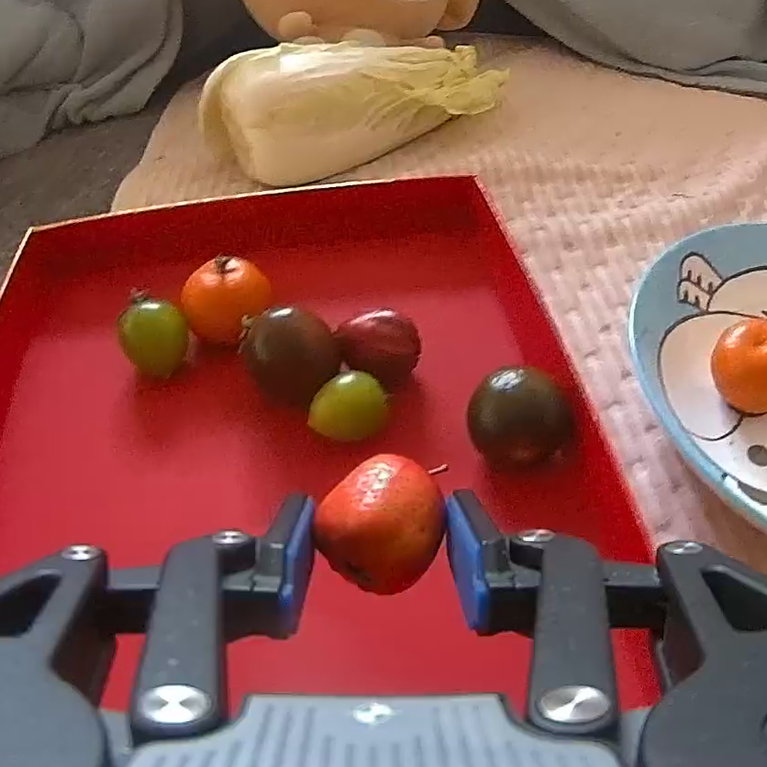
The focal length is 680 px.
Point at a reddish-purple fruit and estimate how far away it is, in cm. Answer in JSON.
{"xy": [380, 348], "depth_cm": 26.5}
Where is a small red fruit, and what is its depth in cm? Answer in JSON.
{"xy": [380, 522], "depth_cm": 13.8}
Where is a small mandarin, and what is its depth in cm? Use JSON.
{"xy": [226, 297], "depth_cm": 28.7}
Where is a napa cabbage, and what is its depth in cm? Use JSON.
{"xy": [329, 109], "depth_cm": 37.5}
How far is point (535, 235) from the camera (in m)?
0.350
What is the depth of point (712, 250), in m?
0.306
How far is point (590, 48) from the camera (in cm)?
51.8
